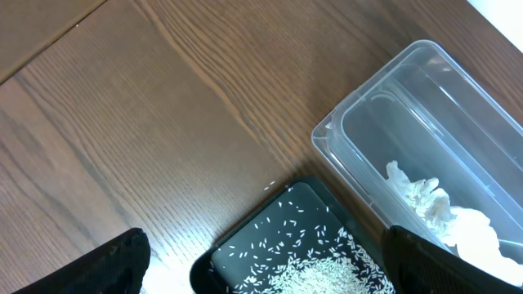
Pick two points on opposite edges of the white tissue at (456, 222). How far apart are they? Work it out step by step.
Actual span ~ 5.0 cm
Opposite edges: (441, 240), (469, 208)
Span in pixels = sqrt((469 - 441)**2 + (240 - 208)**2) = 43 px
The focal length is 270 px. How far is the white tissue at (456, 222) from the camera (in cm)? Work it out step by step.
Depth = focal length * actual span / span in pixels = 270 * 5.0 / 43 = 31.4 cm
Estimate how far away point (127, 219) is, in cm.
34.4
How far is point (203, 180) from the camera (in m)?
0.349
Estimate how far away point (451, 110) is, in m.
0.357
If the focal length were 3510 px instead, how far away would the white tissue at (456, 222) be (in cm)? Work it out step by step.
Depth = focal length * actual span / span in pixels = 3510 * 5.0 / 43 = 408.1 cm
